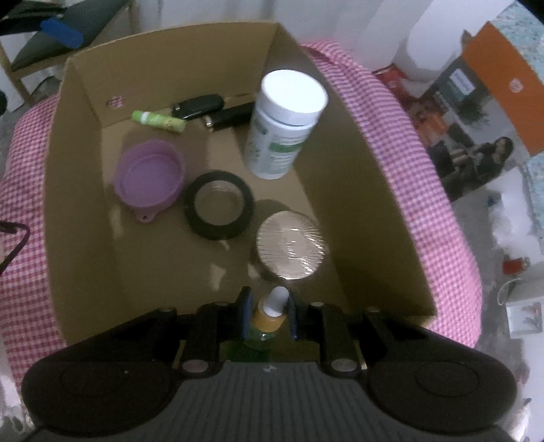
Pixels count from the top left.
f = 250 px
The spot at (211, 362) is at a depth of 5.7 cm.
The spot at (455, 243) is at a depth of 29.2 cm.
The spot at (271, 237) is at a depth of 20.4 cm.
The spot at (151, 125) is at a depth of 24.6 cm.
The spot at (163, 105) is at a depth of 25.9 cm.
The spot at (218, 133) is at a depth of 26.7 cm.
